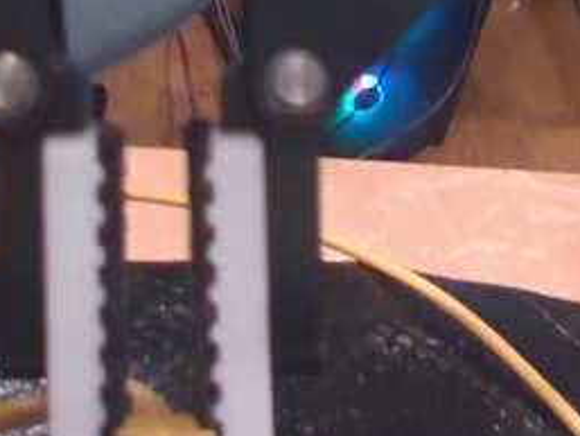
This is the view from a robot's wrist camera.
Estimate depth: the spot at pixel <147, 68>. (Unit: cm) ~216.9 cm
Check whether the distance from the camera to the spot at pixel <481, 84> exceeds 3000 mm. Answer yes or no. No
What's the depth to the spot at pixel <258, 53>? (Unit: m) ~0.140 m
